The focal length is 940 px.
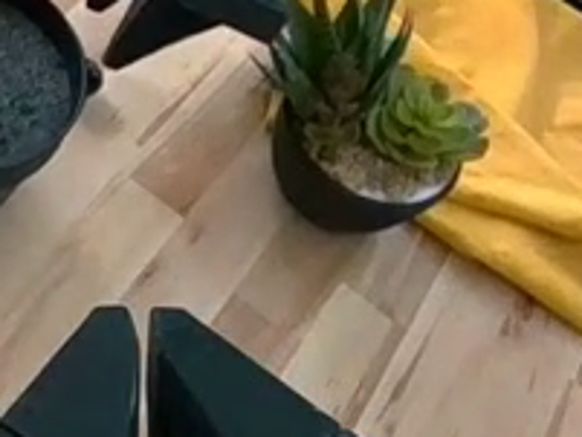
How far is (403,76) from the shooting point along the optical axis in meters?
0.525

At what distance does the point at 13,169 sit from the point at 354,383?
224 mm

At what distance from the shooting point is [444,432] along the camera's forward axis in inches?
20.45

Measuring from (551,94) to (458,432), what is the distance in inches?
10.88

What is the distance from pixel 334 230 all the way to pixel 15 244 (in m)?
0.186

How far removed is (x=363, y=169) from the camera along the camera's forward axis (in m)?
0.511

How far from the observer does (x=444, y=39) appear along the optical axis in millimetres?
683

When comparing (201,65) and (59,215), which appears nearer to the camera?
(59,215)

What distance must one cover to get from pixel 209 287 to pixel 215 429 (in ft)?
1.398

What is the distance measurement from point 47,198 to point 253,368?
0.415m

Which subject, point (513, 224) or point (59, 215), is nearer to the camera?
point (59, 215)

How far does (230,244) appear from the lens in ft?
1.709

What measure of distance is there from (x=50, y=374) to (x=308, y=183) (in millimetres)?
441

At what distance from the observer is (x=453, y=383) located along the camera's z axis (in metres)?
0.539

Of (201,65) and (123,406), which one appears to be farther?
(201,65)

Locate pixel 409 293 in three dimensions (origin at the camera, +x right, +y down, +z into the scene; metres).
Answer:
(0.063, 0.042, 0.558)

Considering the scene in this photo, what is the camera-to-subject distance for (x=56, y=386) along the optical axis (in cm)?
8.1

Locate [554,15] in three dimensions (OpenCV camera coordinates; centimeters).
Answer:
(17.9, -14.3, 71.5)

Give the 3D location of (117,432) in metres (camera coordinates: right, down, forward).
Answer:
(-0.014, 0.017, 0.073)

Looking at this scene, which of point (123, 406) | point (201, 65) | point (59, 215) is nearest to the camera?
point (123, 406)

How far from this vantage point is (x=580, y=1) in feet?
2.455

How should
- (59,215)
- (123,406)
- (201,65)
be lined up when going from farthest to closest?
1. (201,65)
2. (59,215)
3. (123,406)

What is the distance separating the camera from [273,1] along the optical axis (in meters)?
0.428
